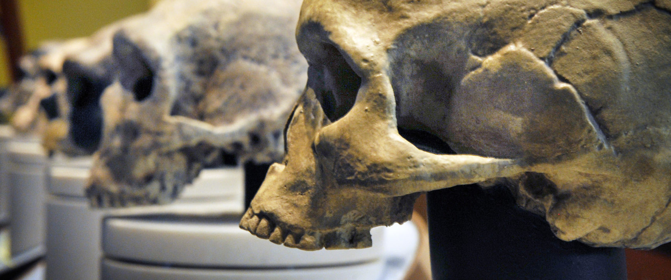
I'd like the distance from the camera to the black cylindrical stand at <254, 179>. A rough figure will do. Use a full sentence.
The z-distance from the camera to the black cylindrical stand at <254, 179> is 51 cm.
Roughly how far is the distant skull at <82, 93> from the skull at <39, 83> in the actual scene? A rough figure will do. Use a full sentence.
The actual distance between the distant skull at <82, 93> and the skull at <39, 83> is close to 20 cm.
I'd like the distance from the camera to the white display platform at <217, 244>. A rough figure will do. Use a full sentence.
The camera is separated from the white display platform at <217, 244> by 49 cm.
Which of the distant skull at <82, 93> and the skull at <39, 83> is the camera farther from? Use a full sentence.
Out of the distant skull at <82, 93> and the skull at <39, 83>, the one further from the camera is the skull.
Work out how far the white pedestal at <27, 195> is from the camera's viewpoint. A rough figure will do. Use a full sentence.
The scene depth at the white pedestal at <27, 195> is 78 cm.
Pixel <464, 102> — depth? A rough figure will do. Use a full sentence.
The estimated depth of pixel <464, 102> from the camera is 35 cm.
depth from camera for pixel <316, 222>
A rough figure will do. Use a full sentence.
Seen from the camera, pixel <316, 222> lies at a depth of 36 cm.
